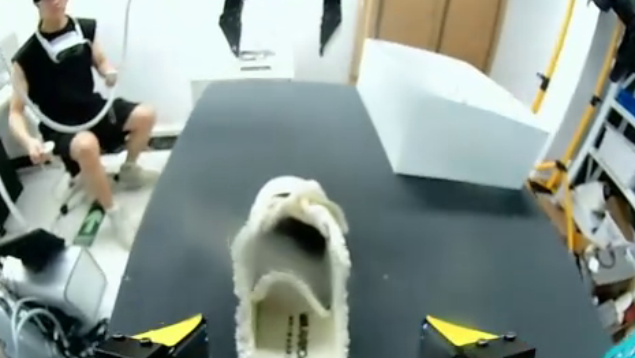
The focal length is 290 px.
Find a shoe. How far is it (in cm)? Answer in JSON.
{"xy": [291, 308], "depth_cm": 24.7}
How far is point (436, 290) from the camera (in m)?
0.300
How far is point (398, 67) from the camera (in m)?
0.413
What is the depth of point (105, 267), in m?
1.034
